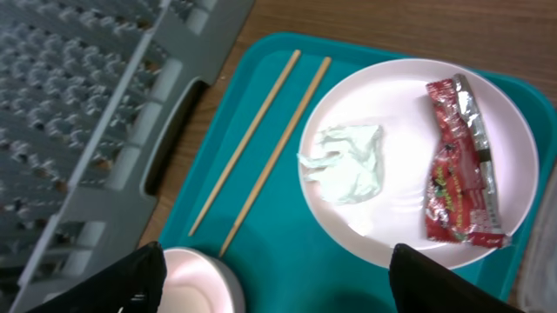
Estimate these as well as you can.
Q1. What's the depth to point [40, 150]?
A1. 40.5 centimeters

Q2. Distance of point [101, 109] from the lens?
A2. 39.2 centimeters

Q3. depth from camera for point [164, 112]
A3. 30.9 centimeters

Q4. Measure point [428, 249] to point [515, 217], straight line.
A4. 6.5 centimeters

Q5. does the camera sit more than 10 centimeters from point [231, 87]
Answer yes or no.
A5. yes

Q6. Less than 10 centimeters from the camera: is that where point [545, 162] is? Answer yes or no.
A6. no

